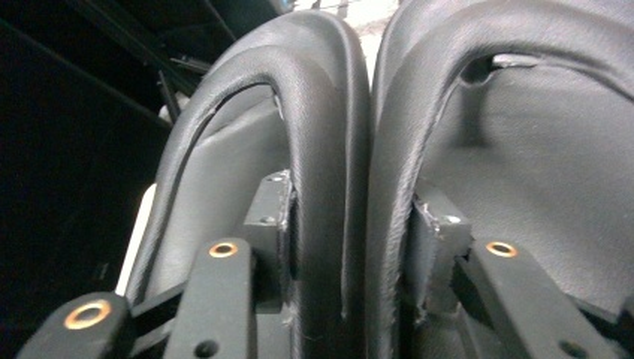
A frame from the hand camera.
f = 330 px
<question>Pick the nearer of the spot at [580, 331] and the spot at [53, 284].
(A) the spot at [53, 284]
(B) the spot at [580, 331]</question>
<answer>B</answer>
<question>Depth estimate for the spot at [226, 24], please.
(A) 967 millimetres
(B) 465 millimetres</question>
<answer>A</answer>
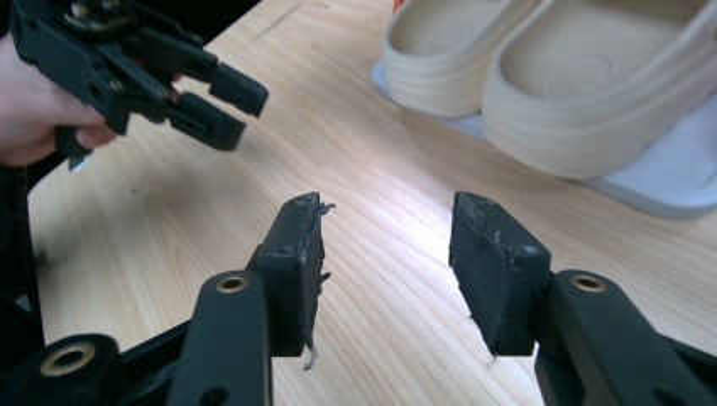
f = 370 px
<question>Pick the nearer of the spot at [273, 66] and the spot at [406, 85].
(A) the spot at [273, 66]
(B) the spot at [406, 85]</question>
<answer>B</answer>
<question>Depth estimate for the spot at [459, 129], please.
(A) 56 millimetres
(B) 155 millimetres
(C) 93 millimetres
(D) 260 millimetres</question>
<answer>D</answer>
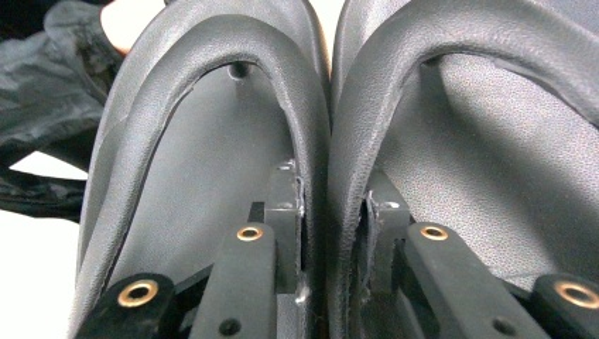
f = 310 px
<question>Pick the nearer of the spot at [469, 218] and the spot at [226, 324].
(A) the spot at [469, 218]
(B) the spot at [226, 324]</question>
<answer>B</answer>
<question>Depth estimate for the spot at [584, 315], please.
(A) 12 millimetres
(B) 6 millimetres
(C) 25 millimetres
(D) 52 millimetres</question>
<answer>D</answer>
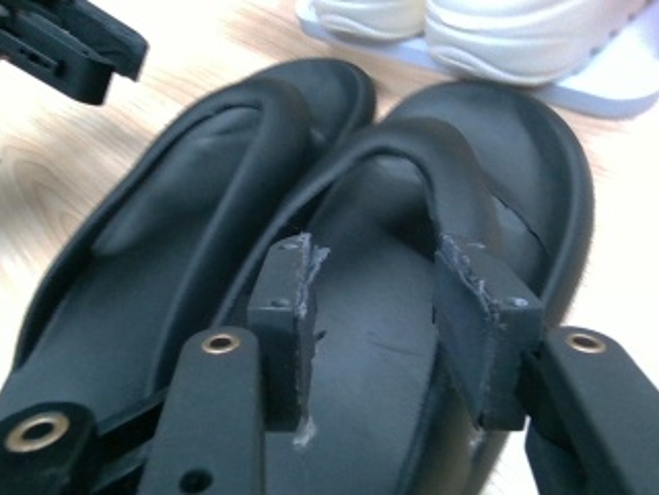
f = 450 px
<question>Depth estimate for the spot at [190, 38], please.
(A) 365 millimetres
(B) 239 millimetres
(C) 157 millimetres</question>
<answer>A</answer>
